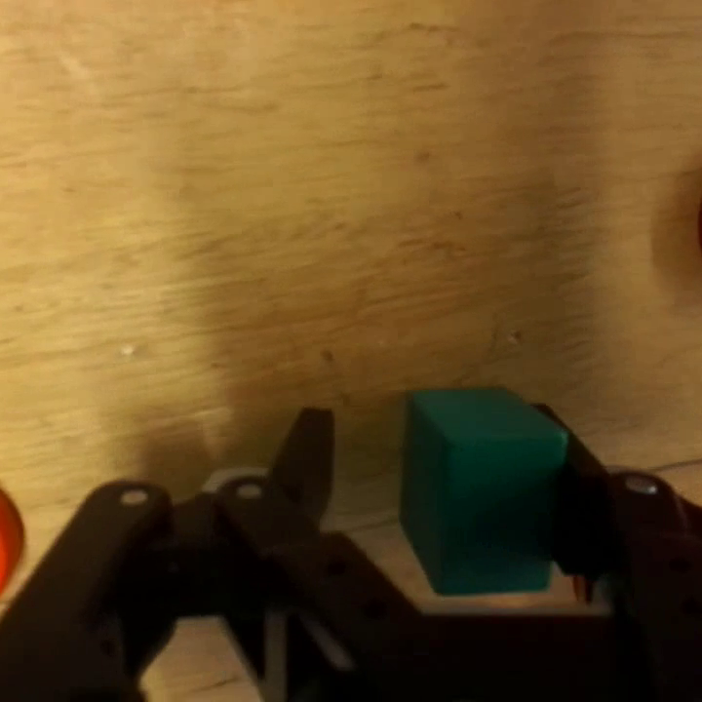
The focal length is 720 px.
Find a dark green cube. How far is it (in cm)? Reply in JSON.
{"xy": [493, 496], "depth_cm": 13.8}
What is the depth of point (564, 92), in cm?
15.0
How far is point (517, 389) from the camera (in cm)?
16.6
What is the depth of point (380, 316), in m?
0.159
